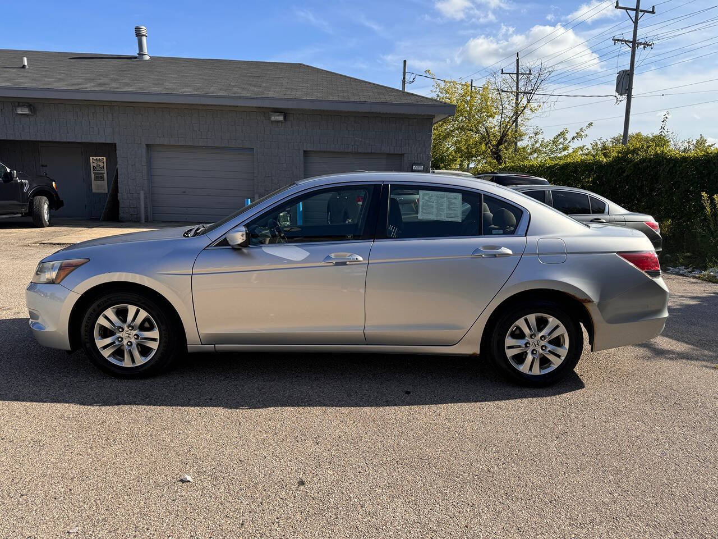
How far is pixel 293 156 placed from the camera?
49.2ft

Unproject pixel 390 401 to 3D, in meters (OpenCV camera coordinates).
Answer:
(0.23, 0.97, 3.84)

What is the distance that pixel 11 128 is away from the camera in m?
14.4

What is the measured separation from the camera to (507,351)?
13.3 feet

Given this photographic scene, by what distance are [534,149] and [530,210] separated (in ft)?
107

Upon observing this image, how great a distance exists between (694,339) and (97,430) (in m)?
5.71

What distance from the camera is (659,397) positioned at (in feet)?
13.2

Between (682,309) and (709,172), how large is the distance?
528 centimetres

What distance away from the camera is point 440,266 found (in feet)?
12.9

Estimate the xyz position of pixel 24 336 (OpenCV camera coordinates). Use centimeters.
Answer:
(-326, 65, 507)

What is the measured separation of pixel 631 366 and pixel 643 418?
113 centimetres

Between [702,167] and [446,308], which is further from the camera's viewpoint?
[702,167]

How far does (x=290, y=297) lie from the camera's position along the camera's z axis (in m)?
3.93

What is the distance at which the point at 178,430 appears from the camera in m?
3.33

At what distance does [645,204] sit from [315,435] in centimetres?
1152

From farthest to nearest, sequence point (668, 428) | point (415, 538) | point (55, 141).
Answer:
point (55, 141), point (668, 428), point (415, 538)

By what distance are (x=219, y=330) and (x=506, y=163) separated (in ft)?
101

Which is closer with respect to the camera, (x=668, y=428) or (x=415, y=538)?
(x=415, y=538)

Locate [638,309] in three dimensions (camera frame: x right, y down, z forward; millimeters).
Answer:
(2192, 314, 4086)

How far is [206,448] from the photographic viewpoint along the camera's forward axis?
312 cm

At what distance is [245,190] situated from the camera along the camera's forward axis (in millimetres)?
15266

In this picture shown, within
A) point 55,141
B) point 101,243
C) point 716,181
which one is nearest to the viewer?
point 101,243

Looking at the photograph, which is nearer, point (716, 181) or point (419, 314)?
point (419, 314)
